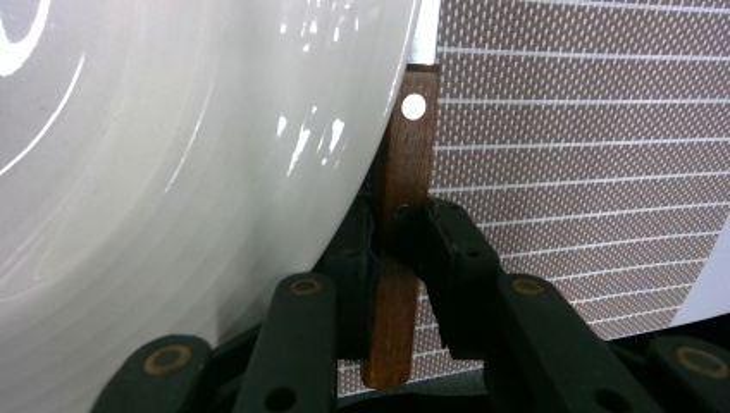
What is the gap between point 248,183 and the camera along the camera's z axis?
0.06 metres

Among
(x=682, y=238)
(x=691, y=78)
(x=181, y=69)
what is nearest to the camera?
(x=181, y=69)

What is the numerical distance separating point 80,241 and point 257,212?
0.04 m

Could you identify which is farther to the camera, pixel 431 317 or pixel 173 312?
pixel 431 317

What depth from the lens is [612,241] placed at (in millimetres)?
136

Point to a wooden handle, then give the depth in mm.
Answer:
(405, 214), 87 mm

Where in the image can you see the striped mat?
[584, 155]

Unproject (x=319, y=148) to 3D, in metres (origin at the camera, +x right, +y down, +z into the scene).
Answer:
(-0.007, -0.009, 0.062)

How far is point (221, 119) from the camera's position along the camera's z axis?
61mm

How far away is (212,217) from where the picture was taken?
0.07 metres

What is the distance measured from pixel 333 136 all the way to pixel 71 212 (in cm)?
5.2

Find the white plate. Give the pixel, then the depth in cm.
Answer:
[173,172], 6.5 cm

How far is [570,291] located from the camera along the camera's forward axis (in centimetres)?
14.2

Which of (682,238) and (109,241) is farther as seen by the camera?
(682,238)

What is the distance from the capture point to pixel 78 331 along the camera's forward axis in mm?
69

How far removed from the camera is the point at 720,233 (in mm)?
149

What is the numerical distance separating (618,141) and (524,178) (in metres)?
0.03

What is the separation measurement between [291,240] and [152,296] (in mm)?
29

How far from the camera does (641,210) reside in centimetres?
13.3

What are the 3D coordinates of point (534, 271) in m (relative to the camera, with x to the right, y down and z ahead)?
(0.060, 0.023, 0.133)
